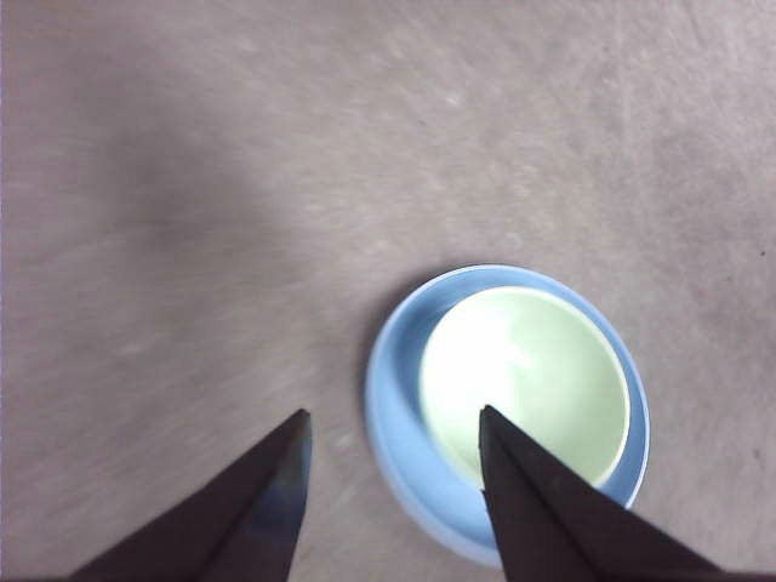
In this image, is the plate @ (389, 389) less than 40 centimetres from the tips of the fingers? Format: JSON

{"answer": true}

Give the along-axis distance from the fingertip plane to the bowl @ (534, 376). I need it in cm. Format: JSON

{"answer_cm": 25.1}

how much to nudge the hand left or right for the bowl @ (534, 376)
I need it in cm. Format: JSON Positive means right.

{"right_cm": 9.9}

